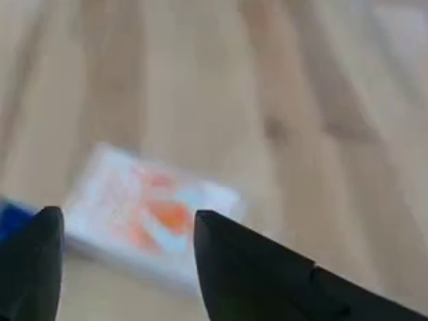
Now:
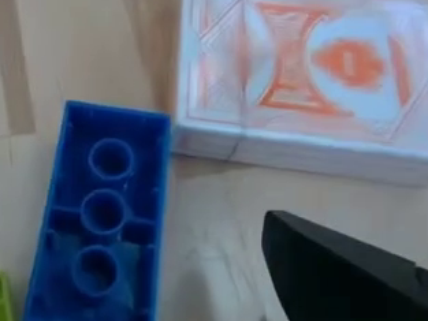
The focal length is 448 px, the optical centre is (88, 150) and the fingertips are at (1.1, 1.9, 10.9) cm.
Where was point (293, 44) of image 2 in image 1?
[139, 197]
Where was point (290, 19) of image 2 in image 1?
[143, 182]
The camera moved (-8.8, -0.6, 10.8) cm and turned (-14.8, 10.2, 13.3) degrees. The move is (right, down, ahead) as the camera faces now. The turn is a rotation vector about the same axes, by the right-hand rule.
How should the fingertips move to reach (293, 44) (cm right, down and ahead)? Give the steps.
In image 1: (139, 197)
Lens distortion: small
Without the rotation = (139, 197) rotated by (14.8, -10.2, -13.3) degrees = (55, 78)
Shift in x = 55 − 293 = -238 px
Pixels from centre = 55 − 88 = -33 px
Depth = (focal length × move right − pixels from centre × move ahead) ÷ shift = (448 × (-8.8) − (-33) × 10.8) ÷ (-238) = (-3942.4 − (-356.4)) ÷ (-238) = -3586 ÷ (-238) = 15.1 cm
Right of the camera = (x − centre x) × depth ÷ focal length = (293 − 88) × 15.1 ÷ 448 = 6.9 cm
Down from the camera = (y − centre y) × depth ÷ focal length = (44 − 150) × 15.1 ÷ 448 = -3.6 cm
Offset = (right, down, depth) − fingertips = (6.9, -3.6, 15.1) − (1.1, 1.9, 10.9) = (5.8, -5.5, 4.2) cm
Between the fingers? no
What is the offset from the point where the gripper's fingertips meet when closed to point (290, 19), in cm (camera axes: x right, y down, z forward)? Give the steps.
In image 1: (143, 182)
Lens distortion: small
Without the rotation = (143, 182) rotated by (14.8, -10.2, -13.3) degrees = (56, 62)
Shift in x = 56 − 290 = -234 px
Pixels from centre = 56 − 88 = -32 px
Depth = (focal length × move right − pixels from centre × move ahead) ÷ shift = (448 × (-8.8) − (-32) × 10.8) ÷ (-234) = (-3942.4 − (-345.6)) ÷ (-234) = -3596.8 ÷ (-234) = 15.4 cm
Right of the camera = (x − centre x) × depth ÷ focal length = (290 − 88) × 15.4 ÷ 448 = 6.9 cm
Down from the camera = (y − centre y) × depth ÷ focal length = (19 − 150) × 15.4 ÷ 448 = -4.5 cm
Offset = (right, down, depth) − fingertips = (6.9, -4.5, 15.4) − (1.1, 1.9, 10.9) = (5.8, -6.4, 4.5) cm
Between the fingers? no
